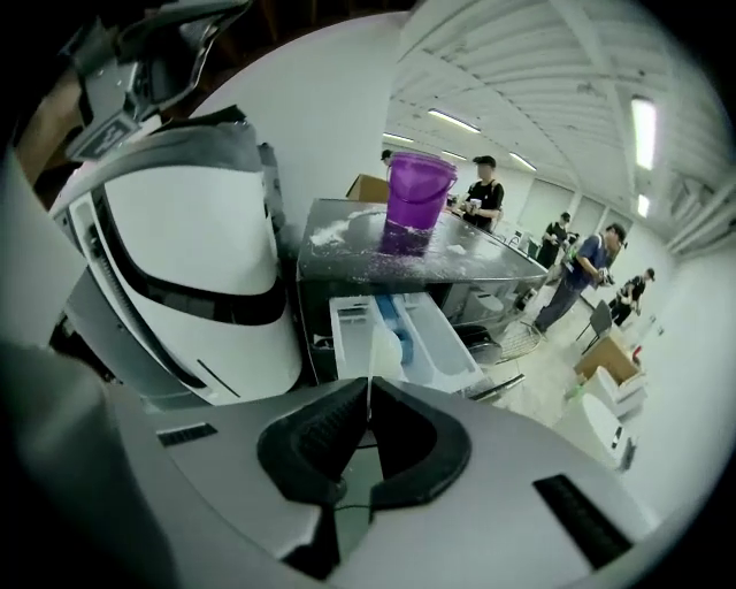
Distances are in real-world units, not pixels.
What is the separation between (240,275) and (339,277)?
0.293m

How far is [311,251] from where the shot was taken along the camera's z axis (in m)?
0.245

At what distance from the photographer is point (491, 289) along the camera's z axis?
267 mm

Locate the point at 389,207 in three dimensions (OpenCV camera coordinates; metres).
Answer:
(0.048, -0.222, 0.417)

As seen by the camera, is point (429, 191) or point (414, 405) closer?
point (414, 405)

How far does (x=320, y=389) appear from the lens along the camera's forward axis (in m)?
0.084

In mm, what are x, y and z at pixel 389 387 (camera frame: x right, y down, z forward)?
(11, 53, 91)

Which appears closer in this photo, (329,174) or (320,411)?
(320,411)

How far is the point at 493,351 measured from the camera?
392mm

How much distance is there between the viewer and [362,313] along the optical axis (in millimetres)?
285

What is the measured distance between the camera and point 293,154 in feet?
3.554

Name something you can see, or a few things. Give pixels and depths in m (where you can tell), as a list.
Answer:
- white scoop (385, 346)
- purple cup (416, 201): 0.363 m

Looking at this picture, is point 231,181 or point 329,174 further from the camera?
point 329,174

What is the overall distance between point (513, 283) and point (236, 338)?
26.10 inches

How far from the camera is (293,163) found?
1128 millimetres

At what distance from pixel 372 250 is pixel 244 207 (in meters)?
0.297

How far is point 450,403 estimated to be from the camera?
6.8 cm

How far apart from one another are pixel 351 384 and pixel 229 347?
48.3 cm
